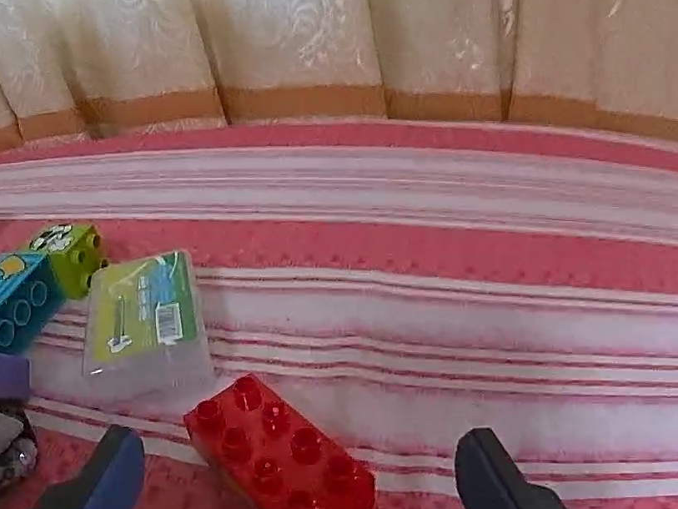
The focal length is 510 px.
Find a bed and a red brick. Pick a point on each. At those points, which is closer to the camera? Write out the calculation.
Bed: pixel (543, 309), depth ≈ 22.4 cm
Red brick: pixel (284, 467), depth ≈ 15.2 cm
Compare the depths: 15.2 < 22.4
Closer to the camera: red brick
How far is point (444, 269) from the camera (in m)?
0.256
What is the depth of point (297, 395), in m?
0.201
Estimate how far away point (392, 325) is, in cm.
22.7
